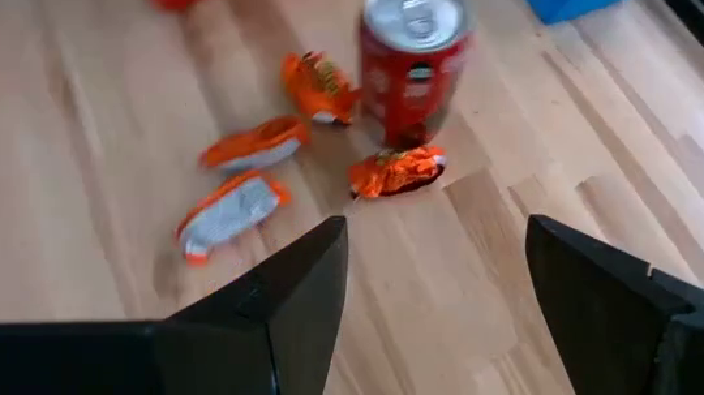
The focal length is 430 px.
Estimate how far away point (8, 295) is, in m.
0.273
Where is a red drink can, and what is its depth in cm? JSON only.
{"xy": [415, 50], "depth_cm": 21.2}
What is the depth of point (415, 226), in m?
0.305
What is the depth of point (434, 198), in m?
0.313
